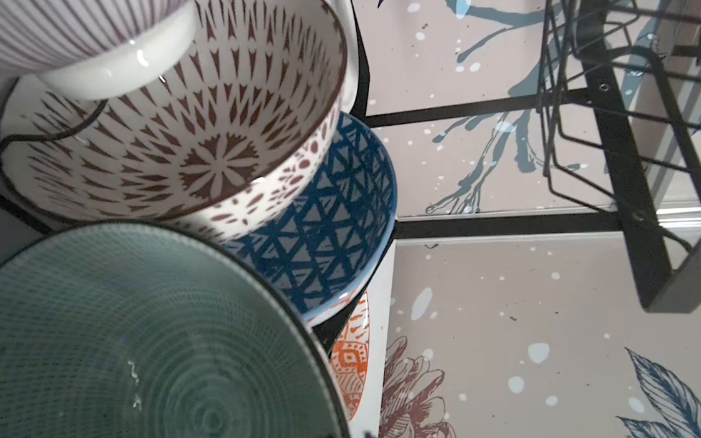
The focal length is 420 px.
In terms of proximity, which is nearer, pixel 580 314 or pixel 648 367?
pixel 648 367

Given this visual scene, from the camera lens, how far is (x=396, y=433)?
673 millimetres

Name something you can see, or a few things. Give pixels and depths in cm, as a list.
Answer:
- blue bowl (333, 232): 18.7 cm
- grey-green bowl (111, 420): 12.8 cm
- red-brown patterned bowl (189, 135): 18.4 cm

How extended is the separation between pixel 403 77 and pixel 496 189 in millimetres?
277

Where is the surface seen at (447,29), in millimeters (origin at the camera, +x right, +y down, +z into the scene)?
(125, -230, 550)

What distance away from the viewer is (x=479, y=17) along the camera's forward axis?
0.53 metres

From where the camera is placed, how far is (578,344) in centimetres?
66.4

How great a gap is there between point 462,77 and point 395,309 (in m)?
0.40

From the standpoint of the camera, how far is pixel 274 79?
0.18 m

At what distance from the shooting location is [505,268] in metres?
0.77

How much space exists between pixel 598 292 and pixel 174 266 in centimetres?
74.7

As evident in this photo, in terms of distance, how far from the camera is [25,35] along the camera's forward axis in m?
0.08

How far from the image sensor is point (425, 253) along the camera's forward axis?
837mm

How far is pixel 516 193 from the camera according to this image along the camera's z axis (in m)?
0.77

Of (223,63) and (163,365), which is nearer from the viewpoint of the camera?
(163,365)

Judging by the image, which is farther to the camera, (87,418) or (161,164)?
(161,164)

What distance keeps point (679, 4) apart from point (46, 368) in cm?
65.0

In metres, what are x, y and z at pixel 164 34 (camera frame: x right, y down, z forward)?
(-0.050, -0.046, 0.113)
